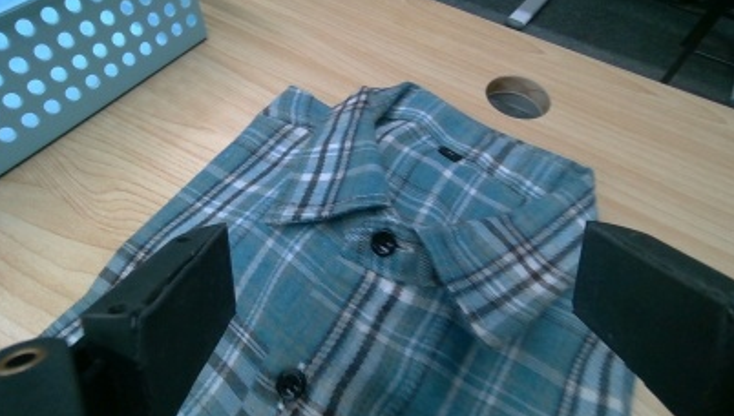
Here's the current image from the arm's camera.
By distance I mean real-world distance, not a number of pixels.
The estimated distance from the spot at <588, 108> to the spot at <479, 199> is 16.7 centimeters.
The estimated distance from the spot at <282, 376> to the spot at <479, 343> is 8.4 centimeters.
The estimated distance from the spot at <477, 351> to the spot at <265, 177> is 13.9 centimeters.
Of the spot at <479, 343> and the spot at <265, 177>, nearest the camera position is the spot at <479, 343>.
